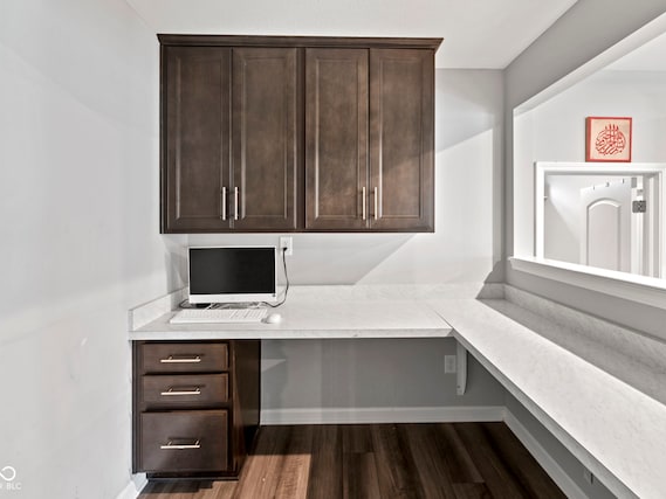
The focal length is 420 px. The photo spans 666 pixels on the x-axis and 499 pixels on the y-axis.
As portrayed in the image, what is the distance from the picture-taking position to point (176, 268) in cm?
254

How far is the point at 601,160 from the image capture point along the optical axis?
110 inches

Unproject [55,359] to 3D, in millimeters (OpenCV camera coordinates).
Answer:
(-926, 368, 1430)

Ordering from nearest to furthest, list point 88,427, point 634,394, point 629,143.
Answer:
point 634,394, point 88,427, point 629,143

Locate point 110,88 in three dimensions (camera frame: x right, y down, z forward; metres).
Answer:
(-0.93, -0.67, 1.78)

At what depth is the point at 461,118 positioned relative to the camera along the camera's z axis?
2.71 metres

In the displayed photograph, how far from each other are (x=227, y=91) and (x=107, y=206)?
0.94 m

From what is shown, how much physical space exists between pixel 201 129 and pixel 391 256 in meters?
1.37

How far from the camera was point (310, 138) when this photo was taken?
231 cm

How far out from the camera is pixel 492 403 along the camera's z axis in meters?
2.74

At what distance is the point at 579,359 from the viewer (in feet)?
5.22

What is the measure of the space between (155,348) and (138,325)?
14 cm

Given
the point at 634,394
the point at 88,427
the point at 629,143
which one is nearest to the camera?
the point at 634,394

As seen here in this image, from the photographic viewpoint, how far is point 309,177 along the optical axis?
2.32 metres

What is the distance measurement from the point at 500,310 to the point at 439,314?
0.41 metres

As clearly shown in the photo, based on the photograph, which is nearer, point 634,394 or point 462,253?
point 634,394

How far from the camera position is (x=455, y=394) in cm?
274

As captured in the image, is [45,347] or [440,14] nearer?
[45,347]

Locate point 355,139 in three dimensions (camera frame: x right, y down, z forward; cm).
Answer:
(12, -60, 232)

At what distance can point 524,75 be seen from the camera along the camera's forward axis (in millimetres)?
2428

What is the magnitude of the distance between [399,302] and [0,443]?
1992 millimetres

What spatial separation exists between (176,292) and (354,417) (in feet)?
4.48
